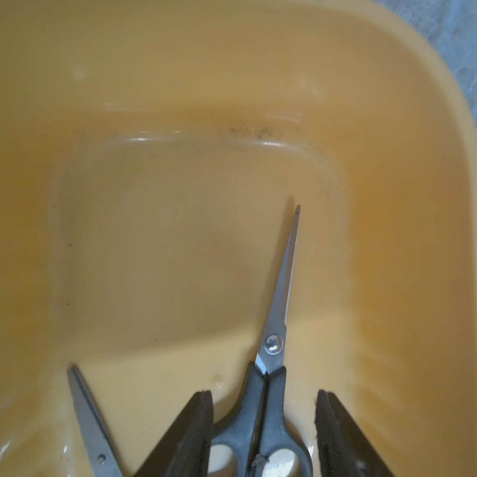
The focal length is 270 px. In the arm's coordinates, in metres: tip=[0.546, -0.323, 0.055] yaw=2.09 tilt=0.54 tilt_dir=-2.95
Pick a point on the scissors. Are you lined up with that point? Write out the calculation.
Scissors: at (251, 429)
Going straight down, the gripper lands at: (259, 365)
Offset right in the image ≈ -0.003 m
Offset up in the image ≈ -0.026 m
Image right, in the arm's axes = (cos(yaw), sin(yaw)) = (cos(2.09), sin(2.09)) = (-0.496, 0.868)
Image up, in the arm's axes = (-sin(yaw), cos(yaw)) = (-0.868, -0.496)
Move = offset right × image right + offset up × image up = -0.003 × (-0.496, 0.868) + (-0.026) × (-0.868, -0.496) = (0.024, 0.010) m
Goal = tip + move = (0.546, -0.323) + (0.024, 0.010) = (0.570, -0.313) m
Distance to move = √(0.024² + 0.010²) = 0.026 m
Lined up (within 0.02 m)? 0.026 ≥ 0.02, so no
